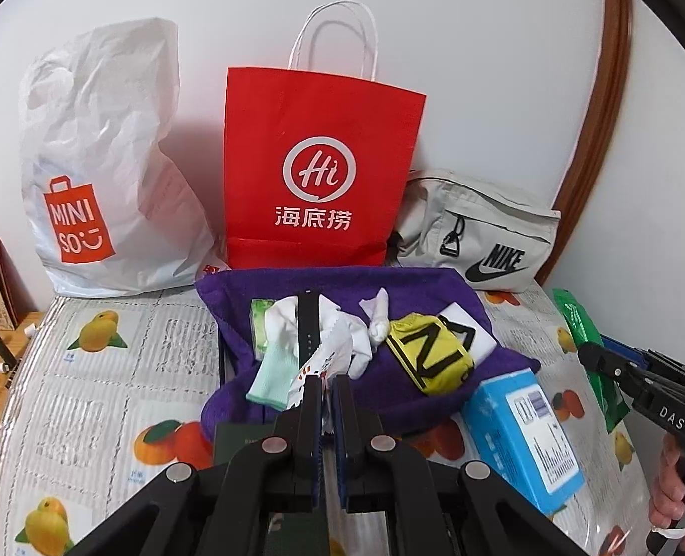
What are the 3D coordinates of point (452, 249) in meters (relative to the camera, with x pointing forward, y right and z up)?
(0.443, 0.167, 0.045)

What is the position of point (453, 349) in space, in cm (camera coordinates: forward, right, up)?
(32.3, 12.6, -7.9)

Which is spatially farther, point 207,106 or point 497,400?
point 207,106

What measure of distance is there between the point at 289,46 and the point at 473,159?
0.373m

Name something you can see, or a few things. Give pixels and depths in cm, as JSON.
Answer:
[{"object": "black strap", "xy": [308, 324], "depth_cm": 29.7}, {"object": "mint sock", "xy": [275, 371], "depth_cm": 26.3}, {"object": "yellow-black pouch", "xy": [430, 356], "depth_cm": 32.2}, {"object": "white Miniso bag", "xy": [101, 159], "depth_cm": 20.2}, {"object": "purple towel", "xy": [404, 409], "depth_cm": 25.6}, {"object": "fruit-print tablecloth", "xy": [101, 399], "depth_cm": 21.8}]

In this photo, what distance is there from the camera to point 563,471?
0.195 m

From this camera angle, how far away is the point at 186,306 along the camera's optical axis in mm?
341

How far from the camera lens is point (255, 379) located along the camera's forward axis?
259mm

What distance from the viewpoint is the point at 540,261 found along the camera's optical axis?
0.496 m

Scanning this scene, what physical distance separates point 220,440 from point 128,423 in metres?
0.123

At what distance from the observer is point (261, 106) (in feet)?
0.942

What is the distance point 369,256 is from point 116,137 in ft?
1.159

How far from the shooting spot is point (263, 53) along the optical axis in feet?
1.098

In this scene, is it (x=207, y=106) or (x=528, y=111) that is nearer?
(x=207, y=106)

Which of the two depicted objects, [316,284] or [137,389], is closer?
[137,389]

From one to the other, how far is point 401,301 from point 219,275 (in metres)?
0.244

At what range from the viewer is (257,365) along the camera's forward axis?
0.287 meters

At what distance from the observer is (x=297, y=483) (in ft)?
0.204
